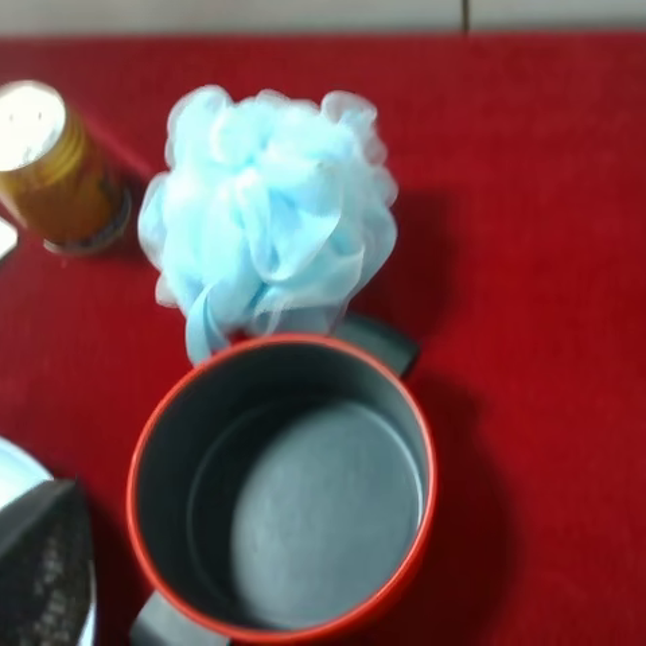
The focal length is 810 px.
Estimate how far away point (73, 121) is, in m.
0.47
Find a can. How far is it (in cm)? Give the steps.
Pixel: (41, 162)
Edge pixels: (7, 208), (90, 133)
Size in the image = √((90 − 7)² + (208 − 133)²) = 112 px
Actual size ≈ 6.4 cm
Depth = focal length × actual size ÷ size in the image = 810 × 6.4 ÷ 112 = 46.3 cm
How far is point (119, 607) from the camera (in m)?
0.43
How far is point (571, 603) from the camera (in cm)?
40.5
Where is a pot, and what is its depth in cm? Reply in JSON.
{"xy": [284, 491], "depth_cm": 44.1}
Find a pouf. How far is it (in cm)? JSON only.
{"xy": [271, 217], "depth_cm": 40.3}
